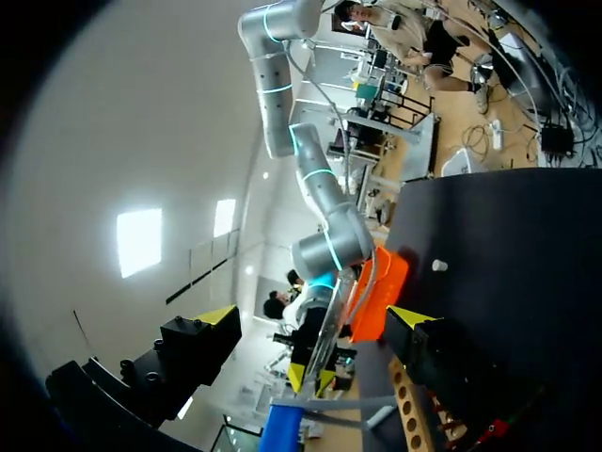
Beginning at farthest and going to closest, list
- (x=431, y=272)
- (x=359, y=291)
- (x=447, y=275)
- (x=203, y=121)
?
(x=203, y=121), (x=359, y=291), (x=431, y=272), (x=447, y=275)

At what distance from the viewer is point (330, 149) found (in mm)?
4979

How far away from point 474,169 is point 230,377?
5.74 m

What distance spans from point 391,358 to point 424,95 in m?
3.13

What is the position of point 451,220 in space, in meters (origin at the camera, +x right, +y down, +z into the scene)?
(0.290, -0.031, 0.337)

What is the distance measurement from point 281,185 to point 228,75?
3.55m

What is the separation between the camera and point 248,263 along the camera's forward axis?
4.74 m

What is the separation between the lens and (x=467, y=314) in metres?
0.23

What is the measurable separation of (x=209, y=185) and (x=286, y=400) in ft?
9.09

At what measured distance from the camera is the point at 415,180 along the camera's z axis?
202.4cm

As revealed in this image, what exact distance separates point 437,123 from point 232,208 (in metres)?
3.37

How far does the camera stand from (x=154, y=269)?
1.66 meters

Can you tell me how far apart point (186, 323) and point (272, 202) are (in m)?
5.51

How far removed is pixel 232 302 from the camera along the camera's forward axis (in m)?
4.19

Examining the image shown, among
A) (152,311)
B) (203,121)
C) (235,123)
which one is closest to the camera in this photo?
(152,311)

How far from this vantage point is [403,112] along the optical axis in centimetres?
285.5

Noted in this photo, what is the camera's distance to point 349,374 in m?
2.50

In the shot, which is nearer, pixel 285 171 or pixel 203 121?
pixel 203 121

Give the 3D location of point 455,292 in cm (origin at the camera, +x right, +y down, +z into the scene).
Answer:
(25.6, 10.0, 27.5)

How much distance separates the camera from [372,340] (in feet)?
1.76

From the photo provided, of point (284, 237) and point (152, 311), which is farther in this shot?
point (284, 237)

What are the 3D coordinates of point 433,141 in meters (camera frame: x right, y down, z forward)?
(1.376, -1.059, 1.762)

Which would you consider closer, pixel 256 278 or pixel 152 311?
pixel 152 311
